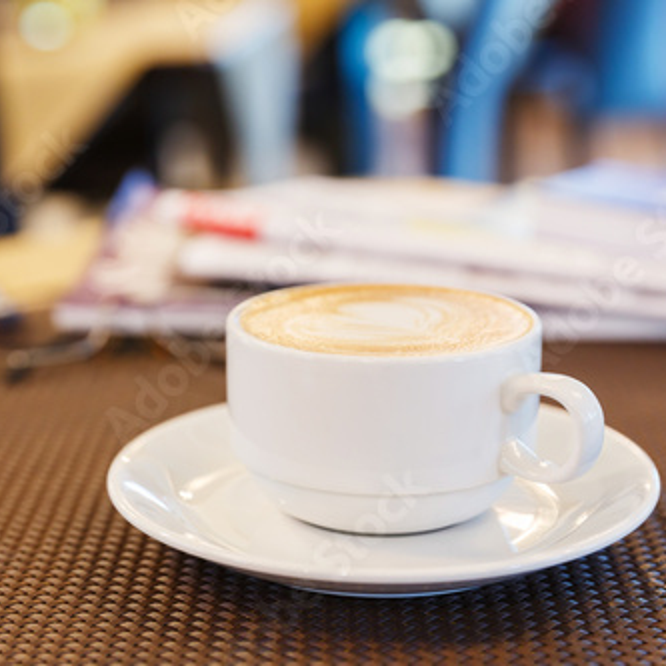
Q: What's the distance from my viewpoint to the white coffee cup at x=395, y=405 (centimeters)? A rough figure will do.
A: I'd say 44cm.
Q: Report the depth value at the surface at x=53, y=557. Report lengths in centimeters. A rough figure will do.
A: The camera is 47cm from the surface at x=53, y=557.
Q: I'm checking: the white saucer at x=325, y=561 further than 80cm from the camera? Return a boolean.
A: false
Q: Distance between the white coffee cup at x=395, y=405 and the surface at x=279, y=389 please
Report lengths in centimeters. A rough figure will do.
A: ~3cm
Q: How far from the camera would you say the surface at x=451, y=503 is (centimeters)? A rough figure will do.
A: The camera is 45cm from the surface at x=451, y=503.
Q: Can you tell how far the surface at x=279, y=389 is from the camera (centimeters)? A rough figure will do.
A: The depth is 45cm.
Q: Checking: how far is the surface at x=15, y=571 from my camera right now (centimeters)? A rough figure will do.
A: I'd estimate 46cm.
